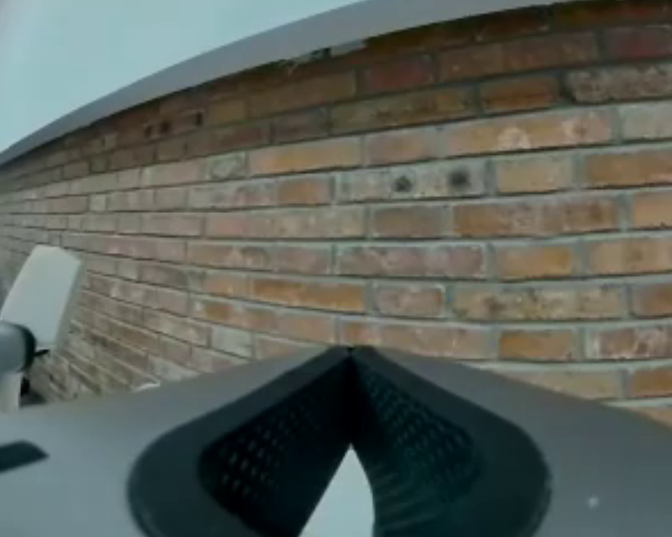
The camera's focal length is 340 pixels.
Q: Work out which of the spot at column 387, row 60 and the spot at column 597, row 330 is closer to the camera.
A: The spot at column 597, row 330.
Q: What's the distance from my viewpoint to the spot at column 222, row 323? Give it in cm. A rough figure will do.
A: About 70cm.
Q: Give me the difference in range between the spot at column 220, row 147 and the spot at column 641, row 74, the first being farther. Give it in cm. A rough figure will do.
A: About 34cm.
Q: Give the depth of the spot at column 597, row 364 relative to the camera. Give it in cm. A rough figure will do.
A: About 40cm.
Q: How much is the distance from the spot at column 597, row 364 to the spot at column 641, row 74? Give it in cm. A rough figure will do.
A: About 40cm.
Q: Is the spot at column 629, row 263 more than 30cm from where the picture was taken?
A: Yes.
